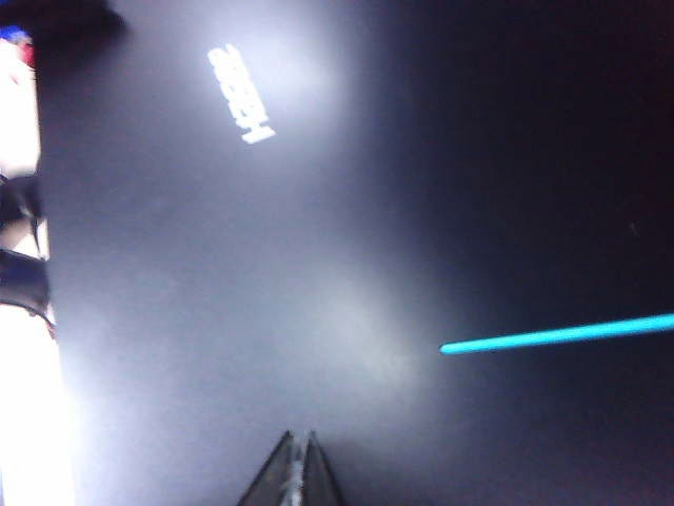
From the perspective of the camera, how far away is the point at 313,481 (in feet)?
0.27

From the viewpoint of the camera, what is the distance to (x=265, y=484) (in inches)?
3.19
